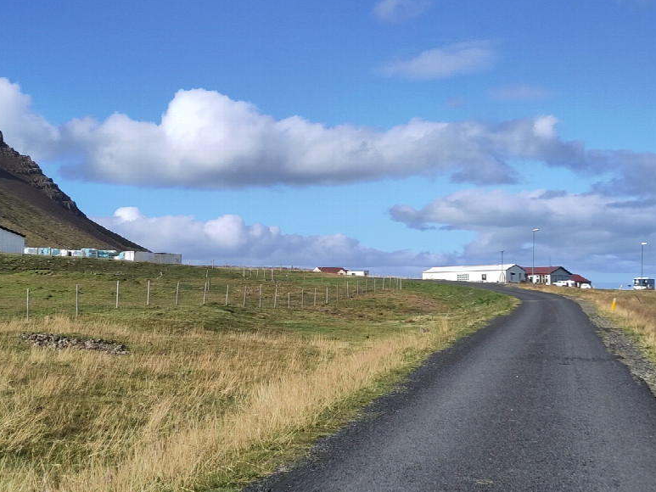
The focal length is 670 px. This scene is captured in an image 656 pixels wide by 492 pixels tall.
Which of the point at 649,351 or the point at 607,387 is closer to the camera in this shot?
the point at 607,387

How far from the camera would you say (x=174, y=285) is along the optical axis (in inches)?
2432

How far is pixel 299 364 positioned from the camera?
71.6ft

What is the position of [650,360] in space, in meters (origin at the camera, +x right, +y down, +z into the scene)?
(9.45, 3.40, 20.61)

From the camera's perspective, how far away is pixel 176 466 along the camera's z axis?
25.0ft

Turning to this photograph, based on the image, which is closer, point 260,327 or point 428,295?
point 260,327

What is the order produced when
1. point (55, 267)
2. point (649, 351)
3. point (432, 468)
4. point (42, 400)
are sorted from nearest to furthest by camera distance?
1. point (432, 468)
2. point (42, 400)
3. point (649, 351)
4. point (55, 267)

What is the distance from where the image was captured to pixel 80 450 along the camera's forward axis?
11043 mm

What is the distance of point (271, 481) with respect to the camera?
24.9 feet

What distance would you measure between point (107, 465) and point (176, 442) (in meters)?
1.09

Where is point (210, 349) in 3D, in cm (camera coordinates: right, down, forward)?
(-440, 388, 2448)

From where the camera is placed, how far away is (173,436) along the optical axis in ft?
34.3

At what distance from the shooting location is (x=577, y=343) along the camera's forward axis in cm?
2523

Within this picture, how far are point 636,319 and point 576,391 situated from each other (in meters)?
25.1

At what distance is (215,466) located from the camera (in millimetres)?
7922

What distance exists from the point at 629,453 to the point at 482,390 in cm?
490

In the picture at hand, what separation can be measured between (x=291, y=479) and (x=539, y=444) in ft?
13.1

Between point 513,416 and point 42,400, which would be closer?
point 513,416

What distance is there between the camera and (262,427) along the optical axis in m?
9.91

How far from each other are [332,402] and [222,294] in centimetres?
4772

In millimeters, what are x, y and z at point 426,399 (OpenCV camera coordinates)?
(1874, 2970, 13064)

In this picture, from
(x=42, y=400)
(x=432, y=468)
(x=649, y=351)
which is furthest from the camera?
(x=649, y=351)

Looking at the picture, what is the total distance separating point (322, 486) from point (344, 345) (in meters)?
21.6
